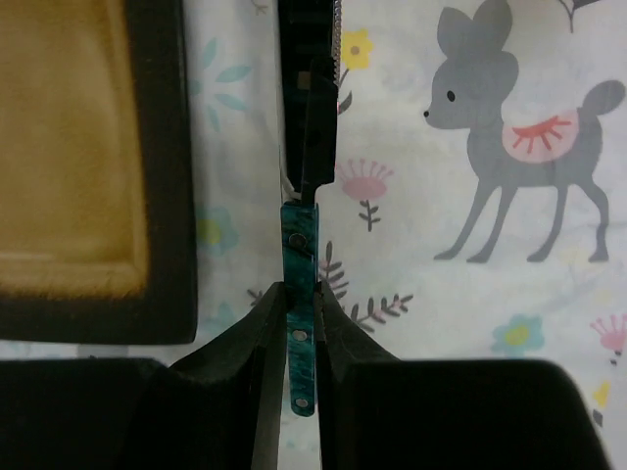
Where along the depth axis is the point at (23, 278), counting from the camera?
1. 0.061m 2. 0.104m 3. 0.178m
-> 3
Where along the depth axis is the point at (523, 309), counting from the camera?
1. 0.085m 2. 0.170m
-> 2
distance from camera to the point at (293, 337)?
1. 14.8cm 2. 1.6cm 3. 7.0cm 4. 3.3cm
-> 1
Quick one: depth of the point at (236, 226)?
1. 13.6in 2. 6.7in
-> 2
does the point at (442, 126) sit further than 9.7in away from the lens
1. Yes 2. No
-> 2
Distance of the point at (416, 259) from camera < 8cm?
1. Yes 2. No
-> 2
